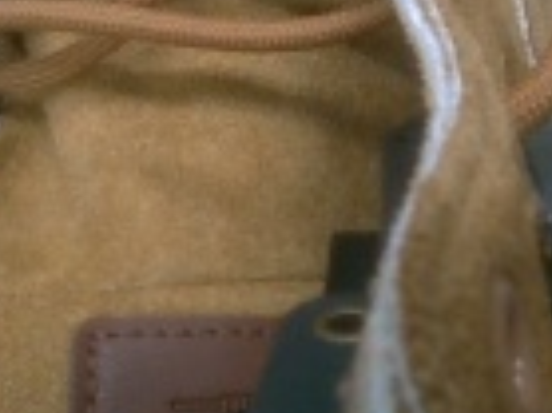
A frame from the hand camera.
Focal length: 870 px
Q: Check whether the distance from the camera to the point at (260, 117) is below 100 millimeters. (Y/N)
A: N
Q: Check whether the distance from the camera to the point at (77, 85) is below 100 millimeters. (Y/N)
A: N
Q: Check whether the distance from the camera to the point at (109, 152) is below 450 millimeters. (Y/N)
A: Y
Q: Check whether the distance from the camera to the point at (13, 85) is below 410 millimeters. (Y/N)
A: Y
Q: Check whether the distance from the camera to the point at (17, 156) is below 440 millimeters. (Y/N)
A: Y
